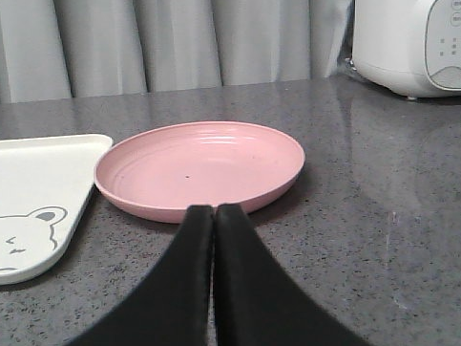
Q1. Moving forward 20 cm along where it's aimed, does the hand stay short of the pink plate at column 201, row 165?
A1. yes

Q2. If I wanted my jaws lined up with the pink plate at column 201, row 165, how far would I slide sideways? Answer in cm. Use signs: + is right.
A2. -1.0

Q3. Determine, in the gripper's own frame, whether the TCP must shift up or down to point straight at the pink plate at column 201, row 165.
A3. down

